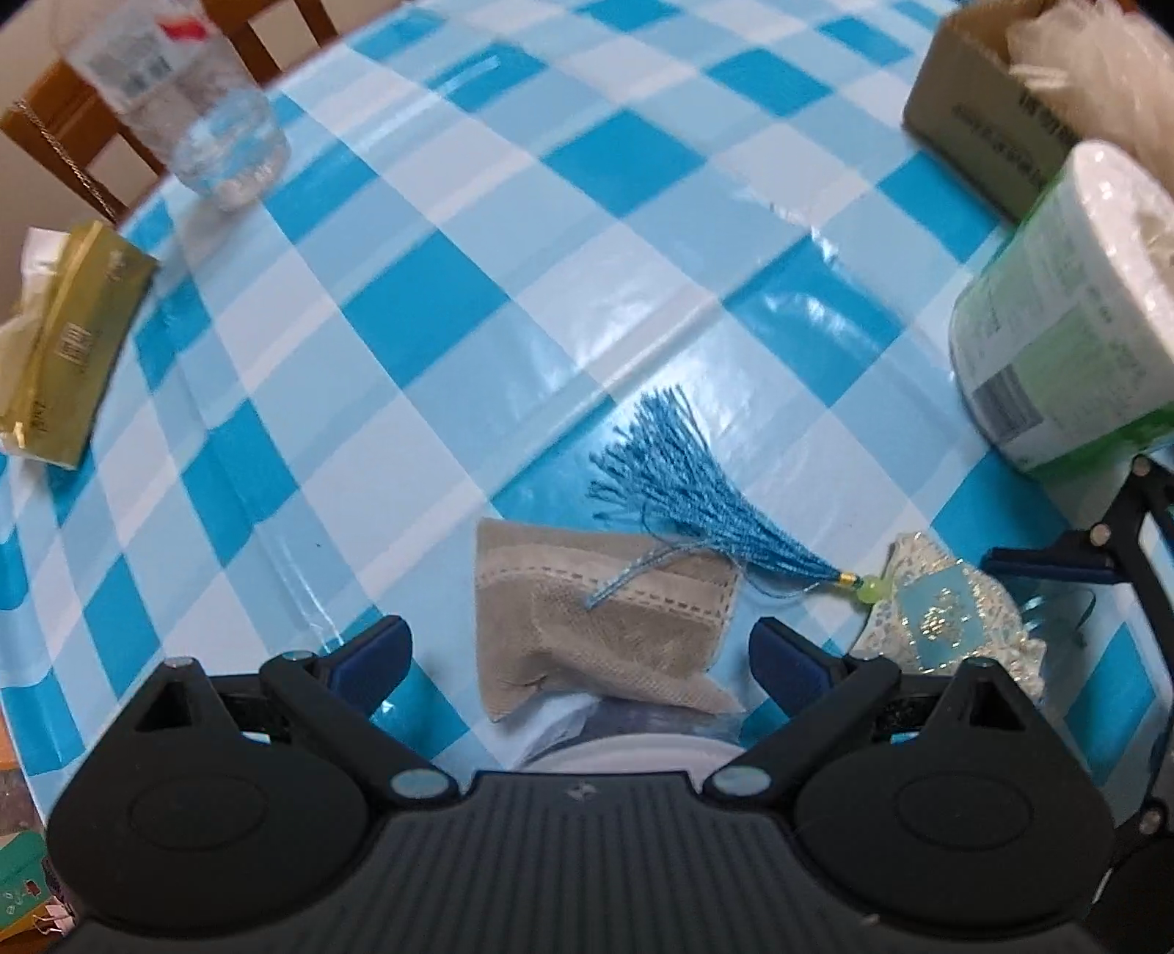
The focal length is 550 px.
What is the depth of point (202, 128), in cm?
17.8
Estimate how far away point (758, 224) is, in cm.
20.0
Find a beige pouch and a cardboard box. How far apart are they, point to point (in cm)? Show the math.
Beige pouch: at (650, 641), depth ≈ 15.5 cm
Cardboard box: at (968, 107), depth ≈ 16.0 cm
Offset in the image plane ≈ 28.0 cm
Depth offset = 16.0 - 15.5 = 0.5 cm
Straight-line distance = sqrt(offset in the image plane^2 + depth offset^2) = sqrt(28.0^2 + 0.5^2) = 28.0 cm
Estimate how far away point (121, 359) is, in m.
0.227
